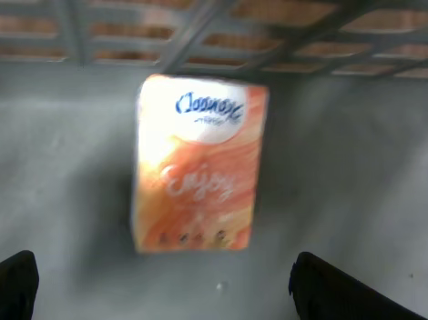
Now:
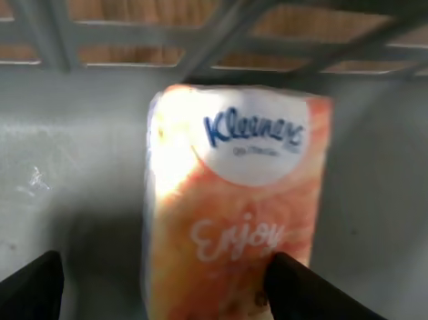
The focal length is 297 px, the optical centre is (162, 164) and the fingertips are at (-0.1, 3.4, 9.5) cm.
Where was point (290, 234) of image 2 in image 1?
[238, 182]
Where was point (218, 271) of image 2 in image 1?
[183, 205]
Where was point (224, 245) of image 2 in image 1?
[186, 185]
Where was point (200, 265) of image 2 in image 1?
[169, 199]
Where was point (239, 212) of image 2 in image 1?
[196, 162]
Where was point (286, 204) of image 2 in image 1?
[232, 159]
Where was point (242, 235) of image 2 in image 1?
[202, 180]
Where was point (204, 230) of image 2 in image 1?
[172, 173]
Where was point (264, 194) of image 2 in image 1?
[215, 150]
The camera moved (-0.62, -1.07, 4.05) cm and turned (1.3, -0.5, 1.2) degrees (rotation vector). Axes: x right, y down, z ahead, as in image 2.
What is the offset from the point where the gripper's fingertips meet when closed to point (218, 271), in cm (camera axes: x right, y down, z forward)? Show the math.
Same point in image 1: (183, 205)
Lens distortion: small
Without the rotation = (183, 205) rotated by (-1.3, 0.5, -1.2) degrees = (187, 211)
Shift in y = 211 - 271 = -60 px
Pixels from centre = 211 - 164 = 47 px
Depth = (focal length * move down - pixels from centre * move ahead) / shift = (297 * (-1.07) - 47 * 4.05) / (-60) = (-317.79 - 190.35) / (-60) = -508.14 / (-60) = 8.5 cm
Right of the camera = (x - centre x) * depth / focal length = (218 - 162) * 8.5 / 297 = 1.6 cm
Down from the camera = (y - centre y) * depth / focal length = (271 - 164) * 8.5 / 297 = 3.1 cm
From the fingertips = (right, down, depth) - fingertips = (1.6, 3.1, 8.5) - (-0.1, 3.4, 9.5) = (1.7, -0.3, -1.0) cm
If I closed now, would that point be between the fingertips? yes
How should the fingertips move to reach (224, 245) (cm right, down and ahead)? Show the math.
Same point in image 1: (186, 185)
Lens distortion: small
Without the rotation = (186, 185) rotated by (-1.3, 0.5, -1.2) degrees = (189, 191)
Shift in y = 191 - 245 = -54 px
Pixels from centre = 191 - 164 = 27 px
Depth = (focal length * move down - pixels from centre * move ahead) / shift = (297 * (-1.07) - 27 * 4.05) / (-54) = (-317.79 - 109.35) / (-54) = -427.14 / (-54) = 7.9 cm
Right of the camera = (x - centre x) * depth / focal length = (224 - 162) * 7.9 / 297 = 1.6 cm
Down from the camera = (y - centre y) * depth / focal length = (245 - 164) * 7.9 / 297 = 2.2 cm
From the fingertips = (right, down, depth) - fingertips = (1.6, 2.2, 7.9) - (-0.1, 3.4, 9.5) = (1.7, -1.2, -1.6) cm
If I closed now, would that point be between the fingertips? no
